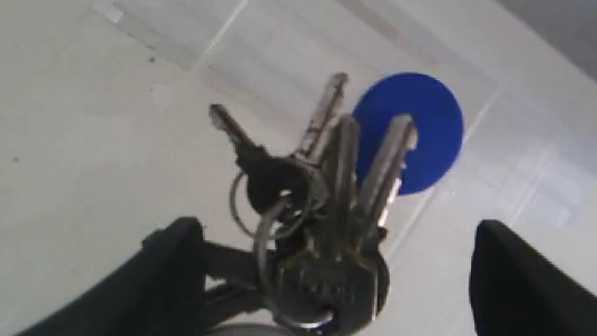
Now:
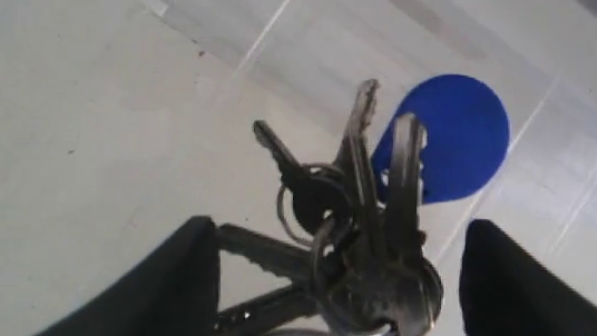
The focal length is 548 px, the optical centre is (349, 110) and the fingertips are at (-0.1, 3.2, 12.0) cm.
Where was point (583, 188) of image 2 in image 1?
[527, 185]
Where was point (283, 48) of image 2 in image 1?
[243, 55]
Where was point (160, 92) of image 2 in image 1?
[115, 99]
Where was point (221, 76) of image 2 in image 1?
[176, 80]
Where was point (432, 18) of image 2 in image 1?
[388, 27]
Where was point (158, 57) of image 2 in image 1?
[112, 63]
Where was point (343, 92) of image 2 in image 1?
[305, 98]
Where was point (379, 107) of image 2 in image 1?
[345, 101]
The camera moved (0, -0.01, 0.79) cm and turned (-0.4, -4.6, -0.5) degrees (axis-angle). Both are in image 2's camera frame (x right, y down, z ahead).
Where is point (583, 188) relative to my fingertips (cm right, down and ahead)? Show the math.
In image 1: (527, 185)
Lens distortion: small
Without the rotation = (527, 185) rotated by (0.4, 4.6, 0.5) degrees = (576, 185)
Parallax in x = 576 - 583 = -7 px, too small to triangulate
Depth: about 32.9 cm
Right of the camera: about 13.9 cm
Down from the camera: about 4.6 cm
Offset = (right, down, depth) - fingertips = (13.9, 4.6, 32.9) - (-0.1, 3.2, 12.0) = (14.0, 1.4, 20.9) cm
Between the fingers? no
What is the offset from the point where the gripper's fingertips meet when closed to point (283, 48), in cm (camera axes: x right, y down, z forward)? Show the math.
In image 1: (243, 55)
Lens distortion: small
Without the rotation = (243, 55) rotated by (0.4, 4.6, 0.5) degrees = (288, 51)
Parallax in x = 288 - 283 = 5 px, too small to triangulate
Depth: about 28.2 cm
Right of the camera = (x - centre x) * depth / focal length = (283 - 349) * 28.2 / 548 = -3.4 cm
Down from the camera = (y - centre y) * depth / focal length = (48 - 110) * 28.2 / 548 = -3.2 cm
Offset = (right, down, depth) - fingertips = (-3.4, -3.2, 28.2) - (-0.1, 3.2, 12.0) = (-3.3, -6.4, 16.2) cm
Between the fingers? no
